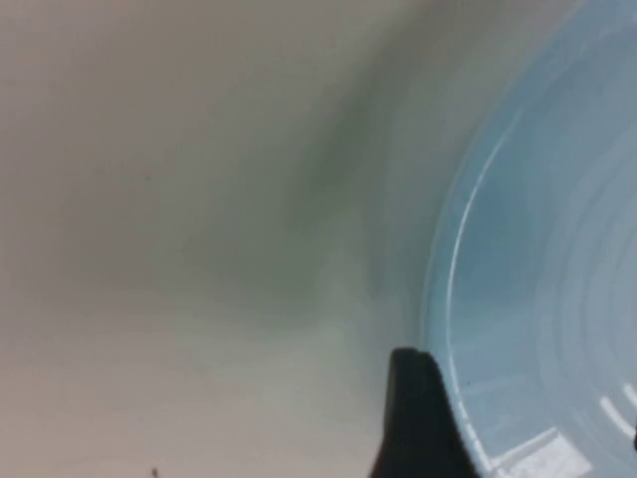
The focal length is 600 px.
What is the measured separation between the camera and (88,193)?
134 mm

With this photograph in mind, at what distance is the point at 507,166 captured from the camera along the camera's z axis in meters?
0.146

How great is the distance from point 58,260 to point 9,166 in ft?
0.073

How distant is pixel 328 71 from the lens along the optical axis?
0.468 ft

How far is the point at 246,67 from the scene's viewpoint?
13.8 cm

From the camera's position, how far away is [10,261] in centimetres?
13.6

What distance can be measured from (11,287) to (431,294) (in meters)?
0.097

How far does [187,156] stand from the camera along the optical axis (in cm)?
13.8

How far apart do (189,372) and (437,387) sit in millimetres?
68

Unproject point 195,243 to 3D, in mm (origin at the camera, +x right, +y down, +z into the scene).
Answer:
(-29, 0, 140)

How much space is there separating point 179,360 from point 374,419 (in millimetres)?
50

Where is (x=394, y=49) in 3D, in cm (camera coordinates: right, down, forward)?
(1.7, -4.6, 14.4)

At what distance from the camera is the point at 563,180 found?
0.486 ft

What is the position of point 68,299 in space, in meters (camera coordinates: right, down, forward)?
(-0.056, 0.012, 0.135)

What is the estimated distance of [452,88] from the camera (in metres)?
0.147

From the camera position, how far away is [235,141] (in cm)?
14.0

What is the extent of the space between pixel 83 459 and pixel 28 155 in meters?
0.069
